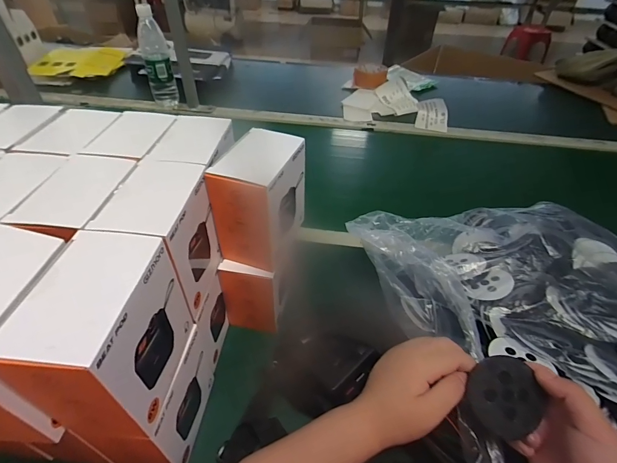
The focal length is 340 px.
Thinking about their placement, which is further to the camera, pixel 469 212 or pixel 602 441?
pixel 469 212

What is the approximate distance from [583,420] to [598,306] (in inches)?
7.10

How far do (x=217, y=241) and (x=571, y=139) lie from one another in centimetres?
95.6

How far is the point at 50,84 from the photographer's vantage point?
94.5 cm

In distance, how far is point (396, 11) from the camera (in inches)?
91.52

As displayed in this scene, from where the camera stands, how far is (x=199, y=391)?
34.7 cm

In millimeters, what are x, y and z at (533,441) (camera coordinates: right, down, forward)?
(183, 171, 278)

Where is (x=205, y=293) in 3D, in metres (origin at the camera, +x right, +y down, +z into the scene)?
(-0.104, 0.063, 0.346)

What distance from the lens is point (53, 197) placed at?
277mm

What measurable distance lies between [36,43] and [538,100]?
1.620 m

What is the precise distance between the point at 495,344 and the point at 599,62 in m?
1.040

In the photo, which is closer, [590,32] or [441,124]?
[441,124]

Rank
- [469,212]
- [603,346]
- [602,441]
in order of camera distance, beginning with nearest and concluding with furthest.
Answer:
[602,441] < [603,346] < [469,212]

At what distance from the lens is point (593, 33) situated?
1.988 m

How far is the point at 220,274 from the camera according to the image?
37.7 centimetres

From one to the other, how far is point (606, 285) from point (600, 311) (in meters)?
0.035

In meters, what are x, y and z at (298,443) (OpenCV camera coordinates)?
(-0.009, 0.182, 0.293)

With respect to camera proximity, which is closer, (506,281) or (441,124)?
(506,281)

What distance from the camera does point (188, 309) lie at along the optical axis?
0.307m

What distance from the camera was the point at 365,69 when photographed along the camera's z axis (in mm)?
1102

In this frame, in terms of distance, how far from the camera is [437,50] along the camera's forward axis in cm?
164.9

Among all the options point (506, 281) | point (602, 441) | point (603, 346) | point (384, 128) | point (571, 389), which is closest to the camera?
point (602, 441)

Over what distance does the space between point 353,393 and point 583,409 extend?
188mm
